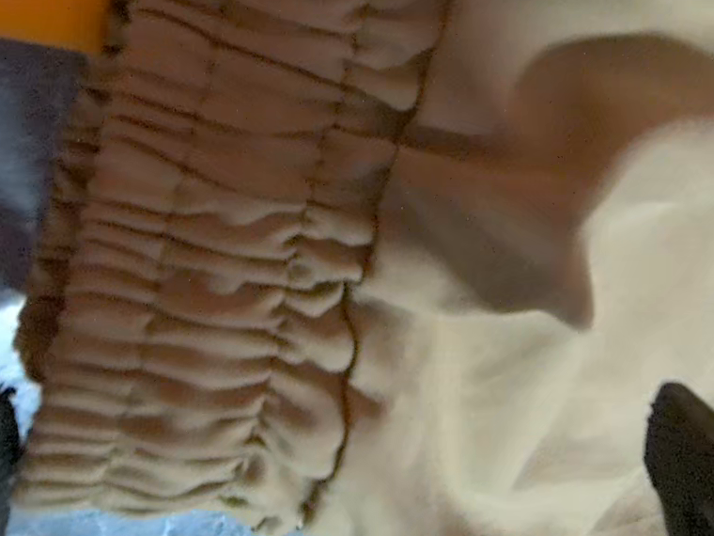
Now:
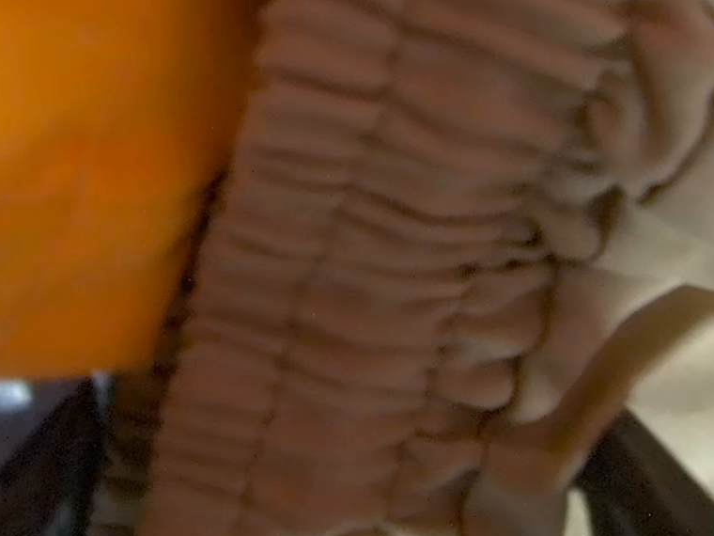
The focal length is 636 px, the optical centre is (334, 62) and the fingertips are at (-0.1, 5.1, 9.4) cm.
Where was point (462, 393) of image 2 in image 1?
[375, 88]
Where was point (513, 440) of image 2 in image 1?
[421, 145]
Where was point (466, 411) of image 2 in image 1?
[380, 111]
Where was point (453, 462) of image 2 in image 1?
[367, 156]
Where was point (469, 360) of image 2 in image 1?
[379, 57]
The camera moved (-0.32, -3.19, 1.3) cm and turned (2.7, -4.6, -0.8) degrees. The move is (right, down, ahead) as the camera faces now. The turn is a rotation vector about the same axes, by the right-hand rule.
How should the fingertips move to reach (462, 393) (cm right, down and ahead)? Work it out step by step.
Same point in image 1: (375, 88)
Lens distortion: small
Corrected for the turn = (375, 88) rotated by (-2.7, 4.6, 0.8) degrees = (426, 119)
Shift in y = 119 - 393 = -274 px
Pixels from centre = 119 - 62 = 57 px
Depth = (focal length * move down - pixels from centre * move ahead) / shift = (636 * (-3.19) - 57 * 1.3) / (-274) = (-2028.84 - 74.1) / (-274) = -2102.94 / (-274) = 7.7 cm
Right of the camera ~ 1.6 cm
Down from the camera ~ 3.7 cm
Offset = (right, down, depth) - fingertips = (1.6, 3.7, 7.7) - (-0.1, 5.1, 9.4) = (1.7, -1.4, -1.7) cm
If I closed now, would that point be between the fingertips? no
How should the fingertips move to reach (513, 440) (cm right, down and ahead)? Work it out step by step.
Same point in image 1: (421, 145)
Lens distortion: small
Corrected for the turn = (421, 145) rotated by (-2.7, 4.6, 0.8) degrees = (473, 179)
Shift in y = 179 - 440 = -261 px
Pixels from centre = 179 - 62 = 117 px
Depth = (focal length * move down - pixels from centre * move ahead) / shift = (636 * (-3.19) - 117 * 1.3) / (-261) = (-2028.84 - 152.1) / (-261) = -2180.94 / (-261) = 8.4 cm
Right of the camera ~ 2.4 cm
Down from the camera ~ 4.6 cm
Offset = (right, down, depth) - fingertips = (2.4, 4.6, 8.4) - (-0.1, 5.1, 9.4) = (2.5, -0.5, -1.0) cm
If I closed now, would that point be between the fingertips? maybe
